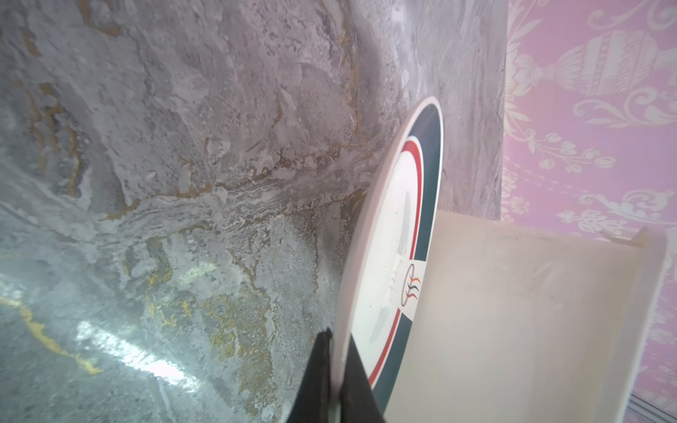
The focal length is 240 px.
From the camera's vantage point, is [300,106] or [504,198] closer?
[300,106]

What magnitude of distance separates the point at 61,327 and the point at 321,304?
0.16 m

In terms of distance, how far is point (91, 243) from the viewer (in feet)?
0.35

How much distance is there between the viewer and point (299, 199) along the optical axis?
0.575 ft

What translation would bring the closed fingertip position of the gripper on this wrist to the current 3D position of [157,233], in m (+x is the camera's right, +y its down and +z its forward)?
(-0.091, -0.039, 0.028)

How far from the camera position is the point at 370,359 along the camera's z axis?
14.8 centimetres

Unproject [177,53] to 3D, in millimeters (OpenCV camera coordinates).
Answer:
(-75, -68, 112)

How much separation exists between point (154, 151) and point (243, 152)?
1.69 inches

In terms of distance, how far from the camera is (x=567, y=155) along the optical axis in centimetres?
43.3

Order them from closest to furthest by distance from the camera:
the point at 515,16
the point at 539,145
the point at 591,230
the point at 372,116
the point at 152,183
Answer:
the point at 152,183, the point at 372,116, the point at 515,16, the point at 539,145, the point at 591,230

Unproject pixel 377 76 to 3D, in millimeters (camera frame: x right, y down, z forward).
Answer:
(36, -104, 200)

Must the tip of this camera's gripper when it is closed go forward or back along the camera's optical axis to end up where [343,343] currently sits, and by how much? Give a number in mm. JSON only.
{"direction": "back", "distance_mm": 20}

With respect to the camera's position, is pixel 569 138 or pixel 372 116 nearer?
pixel 372 116

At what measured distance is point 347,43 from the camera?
6.82 inches

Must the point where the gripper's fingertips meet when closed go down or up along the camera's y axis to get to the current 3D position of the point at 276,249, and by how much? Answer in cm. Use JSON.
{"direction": "up", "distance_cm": 2.3}

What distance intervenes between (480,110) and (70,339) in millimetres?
458

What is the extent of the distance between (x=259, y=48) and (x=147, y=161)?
0.269ft

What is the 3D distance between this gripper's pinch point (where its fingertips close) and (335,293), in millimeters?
134

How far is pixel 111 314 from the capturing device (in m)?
0.12

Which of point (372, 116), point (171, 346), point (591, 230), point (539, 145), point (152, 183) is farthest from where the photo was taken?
point (591, 230)

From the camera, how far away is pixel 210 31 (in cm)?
11.8

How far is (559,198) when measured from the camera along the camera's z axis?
0.49 meters

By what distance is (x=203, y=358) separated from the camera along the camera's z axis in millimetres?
153

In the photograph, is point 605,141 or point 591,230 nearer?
point 605,141

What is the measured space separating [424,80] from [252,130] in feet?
0.63

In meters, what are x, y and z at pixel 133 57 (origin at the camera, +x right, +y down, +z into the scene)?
(-0.088, -0.061, 0.103)

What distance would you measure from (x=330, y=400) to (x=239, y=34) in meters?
0.16
